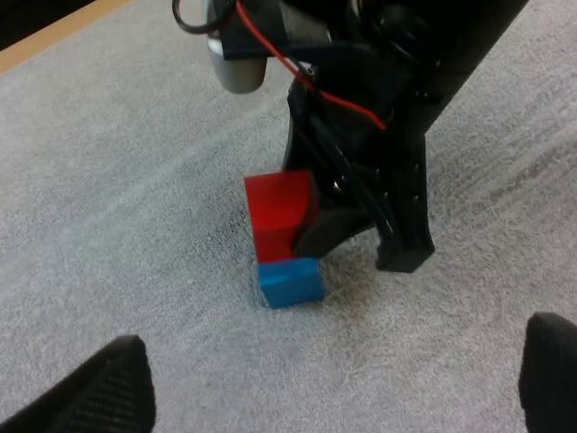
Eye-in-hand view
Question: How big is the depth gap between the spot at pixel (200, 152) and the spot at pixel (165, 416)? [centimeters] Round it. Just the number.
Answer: 12

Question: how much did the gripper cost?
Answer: can't tell from a photo

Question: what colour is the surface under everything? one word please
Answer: grey

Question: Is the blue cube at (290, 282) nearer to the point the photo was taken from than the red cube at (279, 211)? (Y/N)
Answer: N

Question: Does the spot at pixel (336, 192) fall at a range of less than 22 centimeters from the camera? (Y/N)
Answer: N

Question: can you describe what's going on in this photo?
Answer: a black robotic gripper with a thin red wire is at a red block, which sits right above a blue one. they're over a light grey, fabric-like surface. dark rounded shapes poke in at the bottom corners, and there's a tan strip at the top left.

